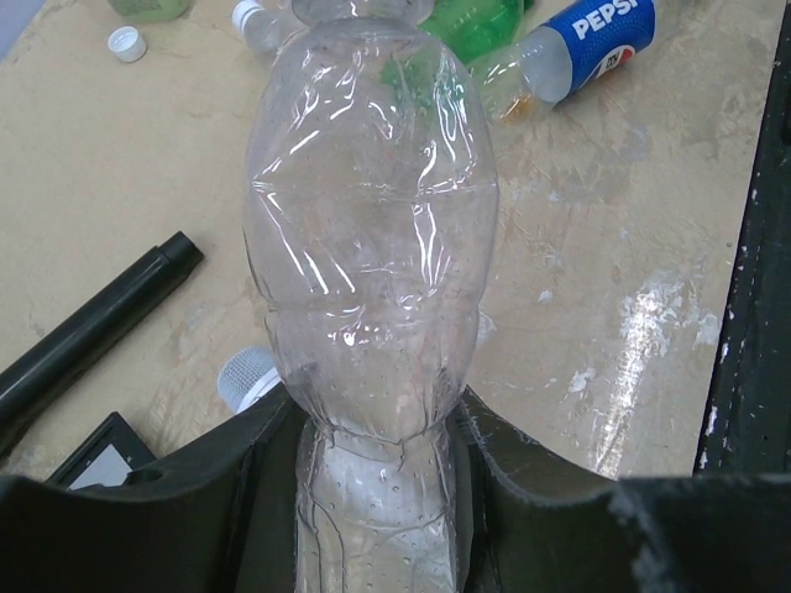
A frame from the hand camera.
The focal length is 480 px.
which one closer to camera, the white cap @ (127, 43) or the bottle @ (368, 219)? The bottle.
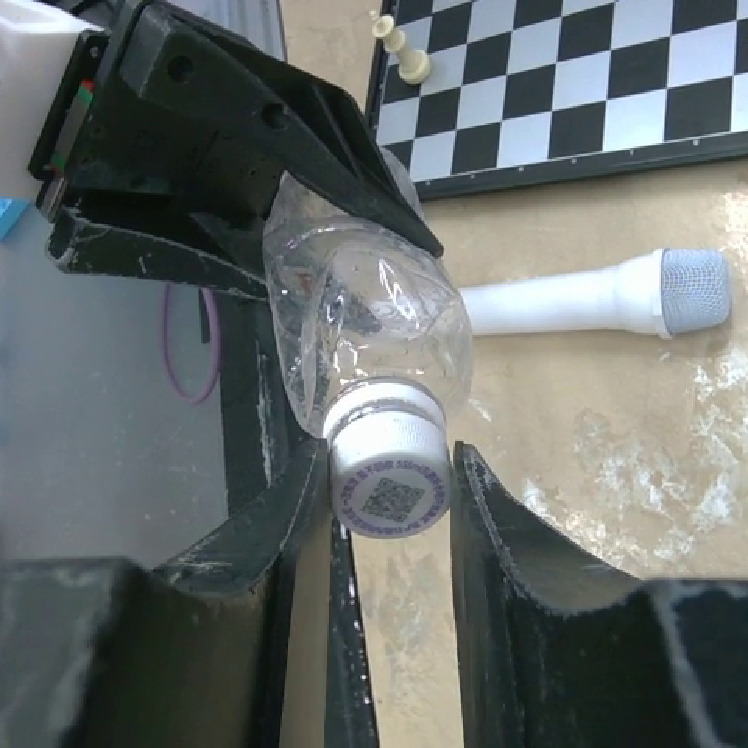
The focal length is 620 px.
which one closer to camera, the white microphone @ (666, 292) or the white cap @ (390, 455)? The white cap.
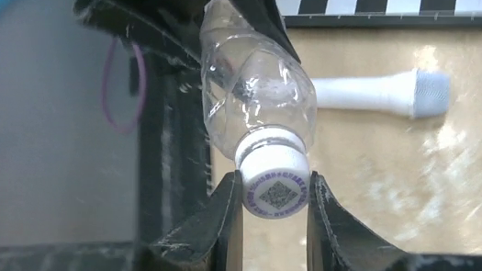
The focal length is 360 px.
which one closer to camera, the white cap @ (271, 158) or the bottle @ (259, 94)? The white cap.
